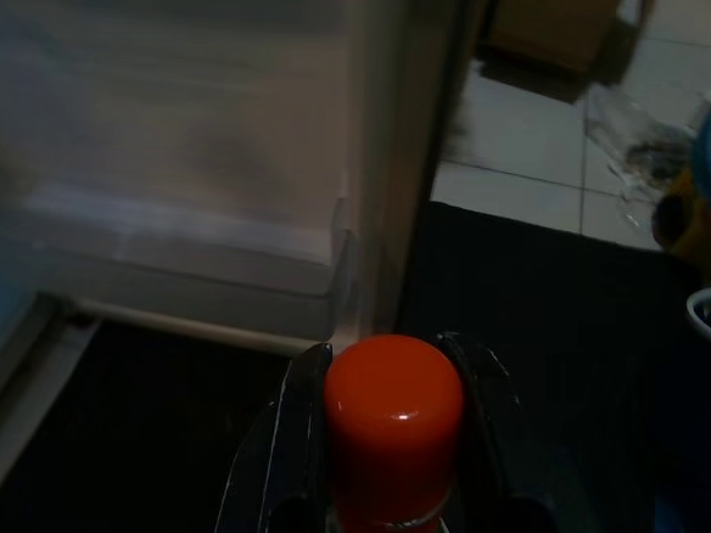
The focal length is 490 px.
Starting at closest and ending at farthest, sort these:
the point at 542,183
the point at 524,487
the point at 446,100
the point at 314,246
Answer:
the point at 524,487
the point at 446,100
the point at 314,246
the point at 542,183

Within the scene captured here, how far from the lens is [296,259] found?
0.354m

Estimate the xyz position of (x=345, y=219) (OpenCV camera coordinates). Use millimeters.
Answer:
(-7, -29, 303)

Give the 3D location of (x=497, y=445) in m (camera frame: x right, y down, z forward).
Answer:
(0.020, 0.025, 0.069)

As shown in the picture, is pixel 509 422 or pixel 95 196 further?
pixel 95 196

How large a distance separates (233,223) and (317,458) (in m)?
0.293

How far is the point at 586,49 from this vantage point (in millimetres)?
801

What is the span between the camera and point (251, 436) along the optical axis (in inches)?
2.98

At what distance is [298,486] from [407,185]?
188 mm

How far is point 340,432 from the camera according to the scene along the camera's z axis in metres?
0.077

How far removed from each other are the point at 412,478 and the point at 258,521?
0.092ft

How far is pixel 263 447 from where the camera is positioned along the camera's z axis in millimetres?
71

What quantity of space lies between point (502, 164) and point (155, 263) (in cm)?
61.1

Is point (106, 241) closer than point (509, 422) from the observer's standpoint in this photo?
No

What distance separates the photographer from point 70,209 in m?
0.364

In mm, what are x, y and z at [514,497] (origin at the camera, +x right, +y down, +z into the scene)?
(20, 30, 63)

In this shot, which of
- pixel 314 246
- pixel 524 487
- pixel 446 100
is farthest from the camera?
pixel 314 246

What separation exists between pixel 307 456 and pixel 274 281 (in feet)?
0.959

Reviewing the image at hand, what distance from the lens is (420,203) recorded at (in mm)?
251

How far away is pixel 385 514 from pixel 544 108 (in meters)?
0.869

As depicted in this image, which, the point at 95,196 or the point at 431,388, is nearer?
the point at 431,388

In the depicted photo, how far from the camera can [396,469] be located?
7.8cm

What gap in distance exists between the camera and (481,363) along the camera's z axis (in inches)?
3.23
